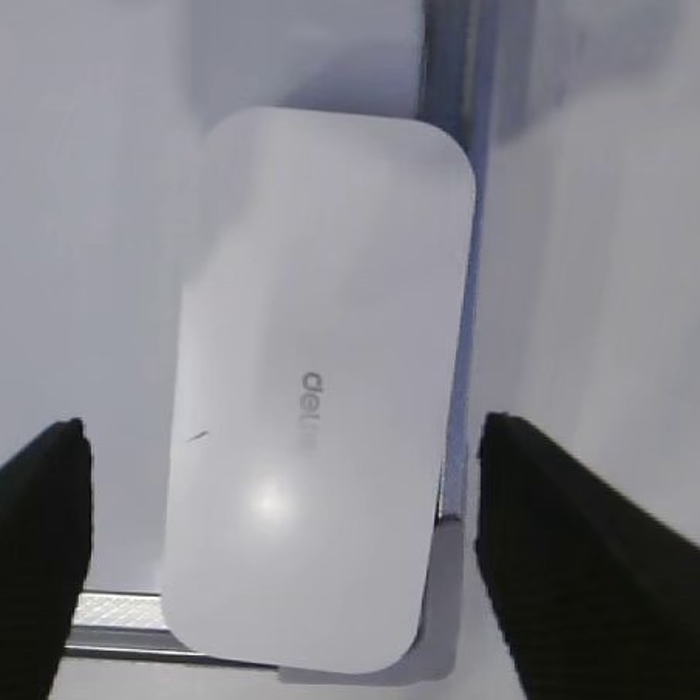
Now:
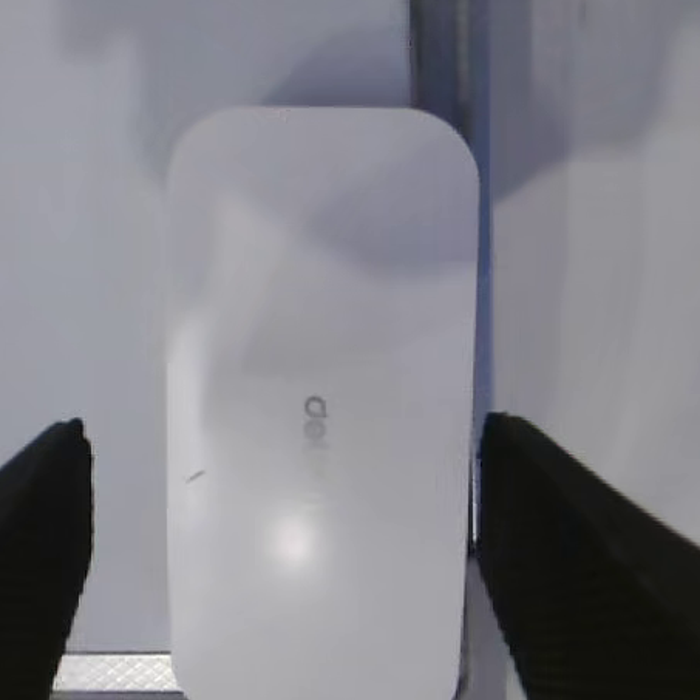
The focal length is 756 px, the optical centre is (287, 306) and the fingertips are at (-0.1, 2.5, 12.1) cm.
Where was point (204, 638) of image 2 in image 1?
[192, 586]
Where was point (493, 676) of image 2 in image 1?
[447, 625]
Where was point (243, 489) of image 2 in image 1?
[238, 451]
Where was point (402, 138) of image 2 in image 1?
[410, 148]
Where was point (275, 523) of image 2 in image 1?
[265, 484]
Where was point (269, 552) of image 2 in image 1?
[257, 512]
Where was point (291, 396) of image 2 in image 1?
[290, 371]
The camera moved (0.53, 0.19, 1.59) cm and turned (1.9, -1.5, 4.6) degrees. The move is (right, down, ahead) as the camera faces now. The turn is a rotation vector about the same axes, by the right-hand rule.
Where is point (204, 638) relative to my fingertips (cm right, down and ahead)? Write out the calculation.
Match in image 1: (192, 586)
Lens distortion: small
Corrected for the turn = (192, 586) rotated by (-1.9, 1.5, -4.6) degrees = (235, 620)
Parallax in x = 235 − 204 = 31 px
Pixels from centre = 235 − 287 = -52 px
Depth = (focal length × move right − pixels from centre × move ahead) / parallax = (756 × 0.53 − (-52) × 1.59) / 31 = (400.68 − (-82.68)) / 31 = 483.36 / 31 = 15.6 cm
Right of the camera = (x − centre x) × depth / focal length = (204 − 287) × 15.6 / 756 = -1.7 cm
Down from the camera = (y − centre y) × depth / focal length = (638 − 306) × 15.6 / 756 = 6.9 cm
From the fingertips = (right, down, depth) − fingertips = (-1.7, 6.9, 15.6) − (-0.1, 2.5, 12.1) = (-1.6, 4.4, 3.5) cm
Between the fingers? no
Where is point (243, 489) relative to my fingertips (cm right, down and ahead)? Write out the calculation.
Match in image 1: (238, 451)
Lens distortion: small
Corrected for the turn = (238, 451) rotated by (-1.9, 1.5, -4.6) degrees = (270, 480)
Parallax in x = 270 − 243 = 27 px
Pixels from centre = 270 − 287 = -17 px
Depth = (focal length × move right − pixels from centre × move ahead) / parallax = (756 × 0.53 − (-17) × 1.59) / 27 = (400.68 − (-27.03)) / 27 = 427.71 / 27 = 15.8 cm
Right of the camera = (x − centre x) × depth / focal length = (243 − 287) × 15.8 / 756 = -0.9 cm
Down from the camera = (y − centre y) × depth / focal length = (489 − 306) × 15.8 / 756 = 3.8 cm
From the fingertips = (right, down, depth) − fingertips = (-0.9, 3.8, 15.8) − (-0.1, 2.5, 12.1) = (-0.8, 1.3, 3.7) cm
Between the fingers? no
